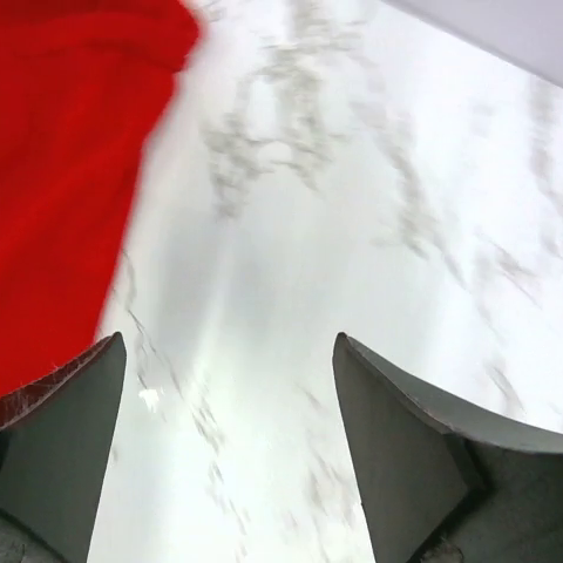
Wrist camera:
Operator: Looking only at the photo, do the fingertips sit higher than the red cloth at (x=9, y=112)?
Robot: no
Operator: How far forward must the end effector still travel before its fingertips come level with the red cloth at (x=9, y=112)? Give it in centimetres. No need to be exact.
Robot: 10
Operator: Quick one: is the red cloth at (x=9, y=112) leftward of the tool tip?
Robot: yes
